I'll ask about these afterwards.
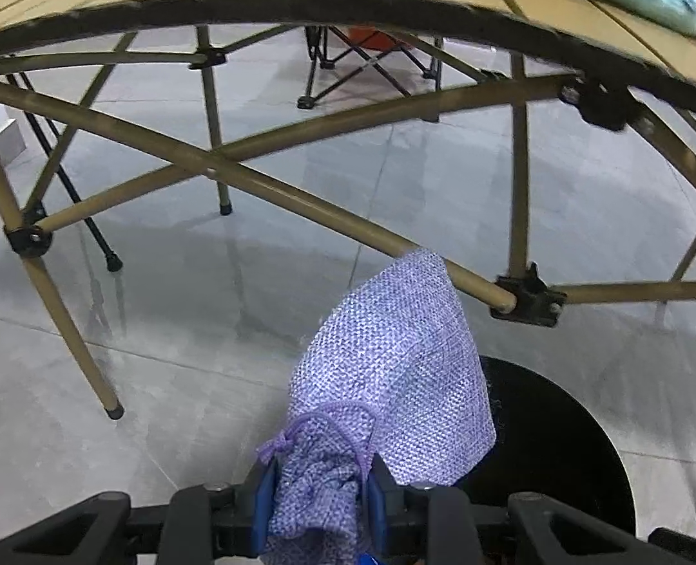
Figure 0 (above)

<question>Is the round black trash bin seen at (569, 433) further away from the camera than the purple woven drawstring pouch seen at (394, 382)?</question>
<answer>Yes.</answer>
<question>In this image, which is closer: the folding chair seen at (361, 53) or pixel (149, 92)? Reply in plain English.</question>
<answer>The folding chair seen at (361, 53), by the look of it.</answer>
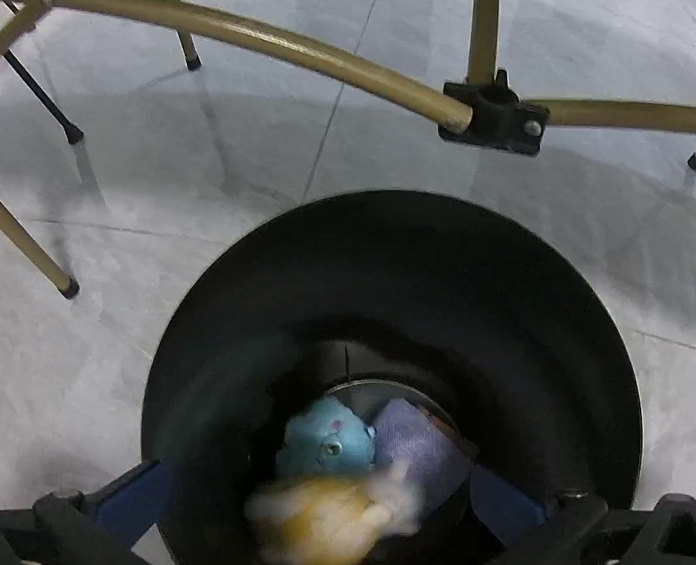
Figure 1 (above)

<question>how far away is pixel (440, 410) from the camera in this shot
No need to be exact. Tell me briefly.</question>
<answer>Approximately 423 millimetres.</answer>
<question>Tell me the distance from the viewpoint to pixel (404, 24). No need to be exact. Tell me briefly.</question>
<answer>751 millimetres or so.</answer>
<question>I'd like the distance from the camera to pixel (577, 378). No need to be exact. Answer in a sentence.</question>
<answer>It's 224 millimetres away.</answer>
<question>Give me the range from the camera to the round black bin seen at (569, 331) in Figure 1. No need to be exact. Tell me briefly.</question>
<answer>Estimated at 223 millimetres.</answer>
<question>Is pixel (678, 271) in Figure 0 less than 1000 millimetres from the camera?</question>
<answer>Yes.</answer>
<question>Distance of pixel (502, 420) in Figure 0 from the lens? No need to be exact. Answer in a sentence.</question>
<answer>Its depth is about 331 millimetres.</answer>
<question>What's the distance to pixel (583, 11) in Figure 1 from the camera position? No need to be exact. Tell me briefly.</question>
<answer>Roughly 821 millimetres.</answer>
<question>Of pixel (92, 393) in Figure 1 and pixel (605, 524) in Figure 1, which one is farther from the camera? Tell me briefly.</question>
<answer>Pixel (92, 393) in Figure 1, I'd say.</answer>
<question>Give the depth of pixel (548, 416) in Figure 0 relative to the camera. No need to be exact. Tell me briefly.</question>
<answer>Looks like 303 millimetres.</answer>
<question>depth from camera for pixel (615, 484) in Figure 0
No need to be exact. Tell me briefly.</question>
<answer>Estimated at 252 millimetres.</answer>
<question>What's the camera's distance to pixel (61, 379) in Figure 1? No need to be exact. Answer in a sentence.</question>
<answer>I'd estimate 463 millimetres.</answer>
